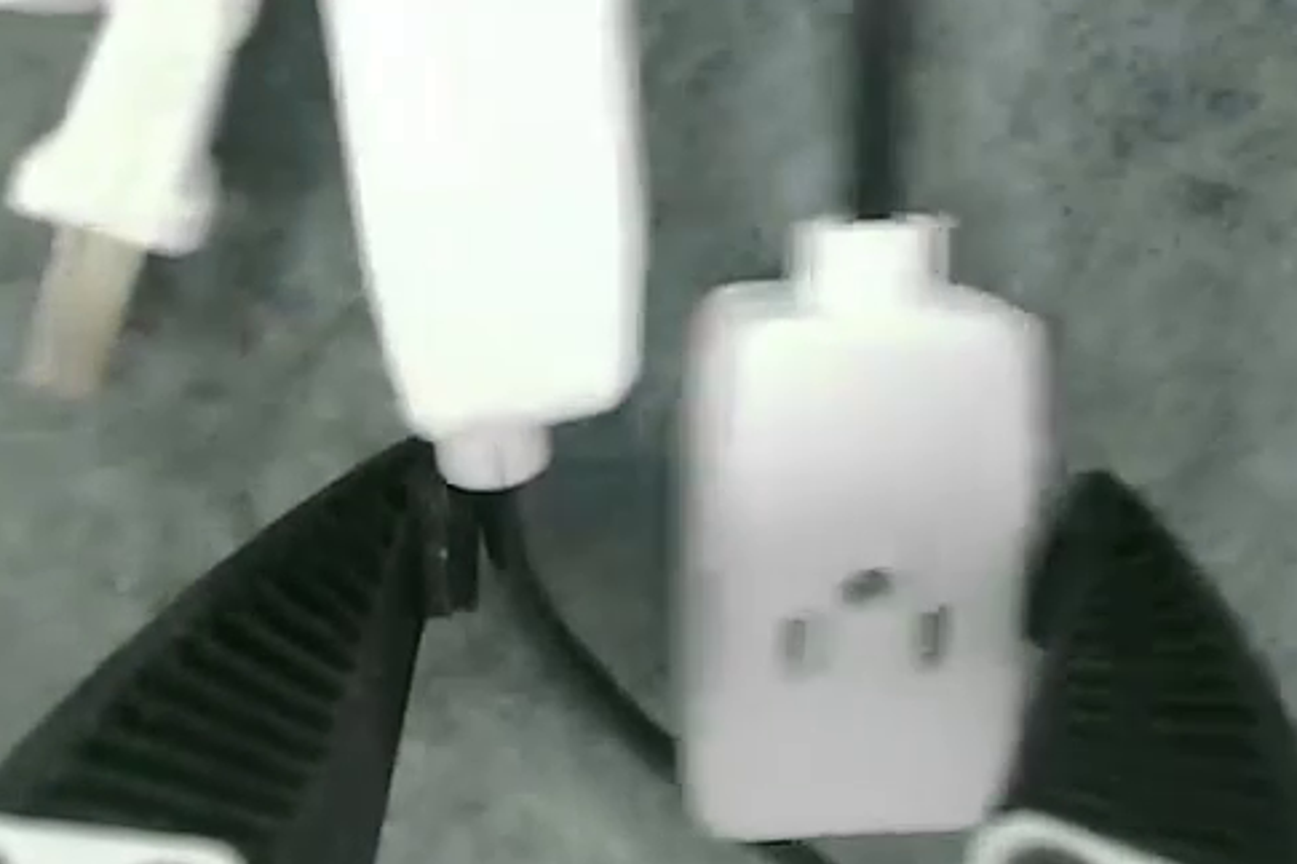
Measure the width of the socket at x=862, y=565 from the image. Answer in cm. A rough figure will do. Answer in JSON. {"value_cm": 3}
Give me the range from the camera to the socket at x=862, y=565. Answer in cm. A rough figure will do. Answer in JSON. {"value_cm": 11}
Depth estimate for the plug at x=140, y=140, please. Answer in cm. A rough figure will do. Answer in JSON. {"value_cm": 10}
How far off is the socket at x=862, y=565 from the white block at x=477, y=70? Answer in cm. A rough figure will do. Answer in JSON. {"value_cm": 6}
